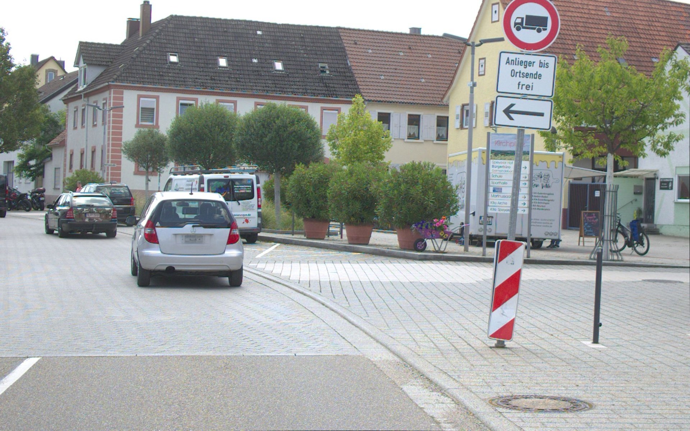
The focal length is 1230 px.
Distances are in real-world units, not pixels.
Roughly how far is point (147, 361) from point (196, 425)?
3231mm

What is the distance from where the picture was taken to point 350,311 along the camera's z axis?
16150 millimetres

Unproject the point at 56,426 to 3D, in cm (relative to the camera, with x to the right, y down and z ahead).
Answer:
(-187, 140, 802)

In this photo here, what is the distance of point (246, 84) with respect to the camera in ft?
234

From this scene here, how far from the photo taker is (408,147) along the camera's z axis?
74339mm

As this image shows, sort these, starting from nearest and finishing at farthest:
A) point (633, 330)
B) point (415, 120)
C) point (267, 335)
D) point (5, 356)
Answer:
1. point (5, 356)
2. point (267, 335)
3. point (633, 330)
4. point (415, 120)

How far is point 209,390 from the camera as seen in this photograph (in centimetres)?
951

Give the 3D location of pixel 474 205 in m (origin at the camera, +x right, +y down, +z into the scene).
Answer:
(3.89, -0.16, 36.32)

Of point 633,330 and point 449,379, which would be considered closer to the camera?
point 449,379

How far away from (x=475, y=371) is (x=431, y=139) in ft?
212

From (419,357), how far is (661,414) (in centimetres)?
334

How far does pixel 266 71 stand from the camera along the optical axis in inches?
2859

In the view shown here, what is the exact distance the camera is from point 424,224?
29.0m

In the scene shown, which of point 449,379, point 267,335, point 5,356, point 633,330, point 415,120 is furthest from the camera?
point 415,120

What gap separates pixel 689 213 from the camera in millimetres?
52306

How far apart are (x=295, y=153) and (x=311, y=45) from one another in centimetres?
3559

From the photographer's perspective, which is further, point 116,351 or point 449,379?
point 116,351

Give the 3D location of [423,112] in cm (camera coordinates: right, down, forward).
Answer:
(493, -592, 7465)

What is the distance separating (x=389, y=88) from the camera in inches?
2922

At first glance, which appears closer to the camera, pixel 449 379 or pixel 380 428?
pixel 380 428

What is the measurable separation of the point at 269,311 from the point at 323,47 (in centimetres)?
5961

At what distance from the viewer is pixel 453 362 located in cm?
1137

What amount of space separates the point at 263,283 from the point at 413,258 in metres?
7.37
